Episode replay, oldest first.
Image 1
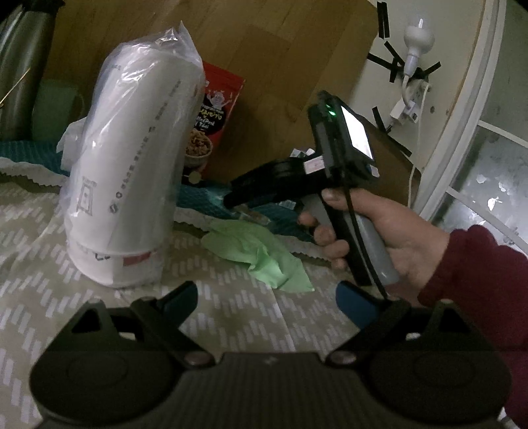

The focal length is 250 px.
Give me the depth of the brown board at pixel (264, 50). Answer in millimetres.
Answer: Approximately 371 millimeters.
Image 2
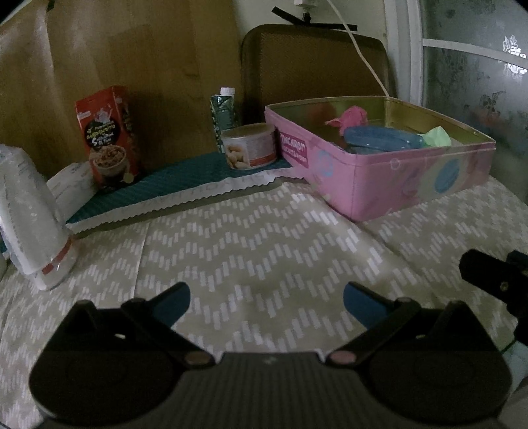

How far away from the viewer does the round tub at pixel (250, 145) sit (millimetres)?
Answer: It's 331 millimeters away.
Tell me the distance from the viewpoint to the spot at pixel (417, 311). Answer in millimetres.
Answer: Estimated at 77 millimeters.
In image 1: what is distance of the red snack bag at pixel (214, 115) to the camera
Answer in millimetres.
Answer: I'd say 322 millimeters.
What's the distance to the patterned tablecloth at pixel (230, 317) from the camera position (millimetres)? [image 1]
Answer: That's 171 millimeters.
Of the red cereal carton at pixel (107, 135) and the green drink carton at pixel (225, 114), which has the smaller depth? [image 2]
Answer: Looks like the red cereal carton.
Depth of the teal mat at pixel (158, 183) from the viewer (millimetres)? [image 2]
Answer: I'd say 362 millimeters.
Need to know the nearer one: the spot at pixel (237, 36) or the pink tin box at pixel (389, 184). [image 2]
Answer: The pink tin box at pixel (389, 184) is in front.
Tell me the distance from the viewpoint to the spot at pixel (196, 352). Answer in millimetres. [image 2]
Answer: The camera is 61 millimeters from the spot at pixel (196, 352).
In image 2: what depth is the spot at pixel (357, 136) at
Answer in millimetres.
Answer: That's 354 millimeters.
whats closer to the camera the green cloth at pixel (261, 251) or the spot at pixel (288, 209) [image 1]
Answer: It looks like the green cloth at pixel (261, 251) is nearer.
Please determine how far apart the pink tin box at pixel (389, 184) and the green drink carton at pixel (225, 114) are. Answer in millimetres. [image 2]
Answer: approx 328 millimeters
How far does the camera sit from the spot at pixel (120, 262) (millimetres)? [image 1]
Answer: It's 135 millimeters away.
